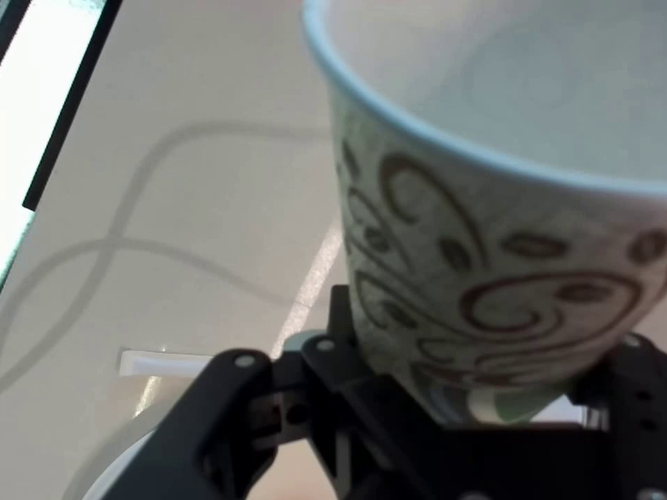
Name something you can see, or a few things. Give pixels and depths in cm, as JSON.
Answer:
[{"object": "patterned paper cup", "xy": [490, 278], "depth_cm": 7.8}]

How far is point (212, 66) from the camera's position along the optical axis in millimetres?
272

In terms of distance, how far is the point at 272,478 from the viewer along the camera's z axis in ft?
1.075

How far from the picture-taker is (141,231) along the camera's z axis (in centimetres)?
28.0

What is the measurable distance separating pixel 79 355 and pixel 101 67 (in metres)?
0.152

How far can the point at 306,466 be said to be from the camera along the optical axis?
0.333 meters

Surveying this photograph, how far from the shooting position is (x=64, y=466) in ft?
0.969

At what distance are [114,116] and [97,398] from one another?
0.156m

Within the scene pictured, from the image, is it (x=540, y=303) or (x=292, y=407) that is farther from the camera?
(x=292, y=407)

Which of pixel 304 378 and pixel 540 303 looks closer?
pixel 540 303

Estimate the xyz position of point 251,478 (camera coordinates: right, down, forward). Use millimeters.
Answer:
(-18, 50, 112)

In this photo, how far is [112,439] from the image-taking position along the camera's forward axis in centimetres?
29.9

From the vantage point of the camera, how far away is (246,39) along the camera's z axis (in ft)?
0.899

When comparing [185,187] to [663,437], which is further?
[185,187]

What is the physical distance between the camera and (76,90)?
0.257 metres

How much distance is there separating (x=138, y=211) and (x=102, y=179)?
0.077ft

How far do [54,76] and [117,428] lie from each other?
0.193 meters

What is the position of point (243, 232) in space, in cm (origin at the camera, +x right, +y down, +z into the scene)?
(-5.2, -1.0, 29.5)
